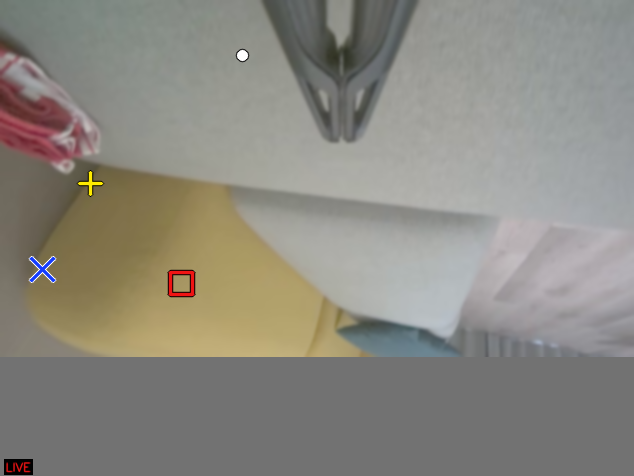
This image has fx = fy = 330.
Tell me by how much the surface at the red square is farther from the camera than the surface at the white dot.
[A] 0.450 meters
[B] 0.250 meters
A
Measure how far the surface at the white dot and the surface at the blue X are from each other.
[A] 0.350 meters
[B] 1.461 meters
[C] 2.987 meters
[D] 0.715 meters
D
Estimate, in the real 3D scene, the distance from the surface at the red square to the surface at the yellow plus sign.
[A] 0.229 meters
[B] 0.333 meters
B
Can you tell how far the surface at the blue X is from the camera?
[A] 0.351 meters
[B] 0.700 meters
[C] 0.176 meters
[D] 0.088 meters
B
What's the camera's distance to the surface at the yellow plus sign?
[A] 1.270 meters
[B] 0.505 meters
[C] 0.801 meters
C
